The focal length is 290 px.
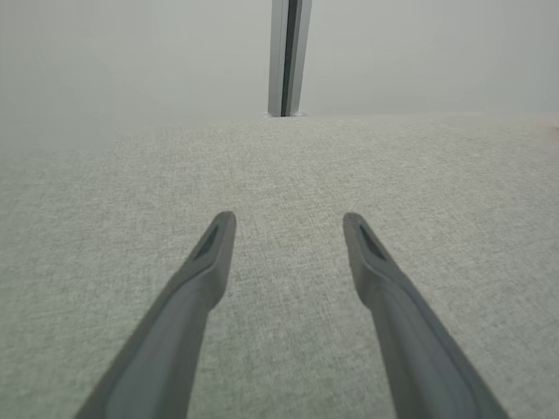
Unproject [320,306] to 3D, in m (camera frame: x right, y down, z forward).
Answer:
(0.018, 0.042, 0.124)

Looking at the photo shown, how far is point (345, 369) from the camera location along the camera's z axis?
0.345 ft

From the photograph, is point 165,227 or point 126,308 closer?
point 126,308

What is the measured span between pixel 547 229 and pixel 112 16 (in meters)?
0.584

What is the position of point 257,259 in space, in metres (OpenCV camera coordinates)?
(-0.010, 0.024, 0.141)

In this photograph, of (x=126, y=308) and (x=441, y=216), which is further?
(x=441, y=216)

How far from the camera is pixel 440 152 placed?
23.8 cm

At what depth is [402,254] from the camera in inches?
5.76

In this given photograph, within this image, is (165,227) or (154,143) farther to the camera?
(154,143)

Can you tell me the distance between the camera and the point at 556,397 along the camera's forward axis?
0.098 metres

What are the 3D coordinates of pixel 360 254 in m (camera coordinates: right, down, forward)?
(0.024, 0.013, 0.082)

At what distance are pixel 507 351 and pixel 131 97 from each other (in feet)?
1.944

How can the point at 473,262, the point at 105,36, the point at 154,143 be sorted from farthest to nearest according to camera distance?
the point at 105,36 → the point at 154,143 → the point at 473,262

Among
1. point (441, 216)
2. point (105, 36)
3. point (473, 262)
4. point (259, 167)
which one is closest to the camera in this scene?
point (473, 262)

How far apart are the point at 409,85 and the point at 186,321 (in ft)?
2.371

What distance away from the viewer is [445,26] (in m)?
0.555

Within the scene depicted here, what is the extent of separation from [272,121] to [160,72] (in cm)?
32.8

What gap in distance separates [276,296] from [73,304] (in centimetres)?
8.4

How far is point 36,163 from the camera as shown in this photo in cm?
20.5

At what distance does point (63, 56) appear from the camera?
44.3 cm

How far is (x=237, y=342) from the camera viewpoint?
0.112 meters

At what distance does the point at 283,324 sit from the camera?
117 mm
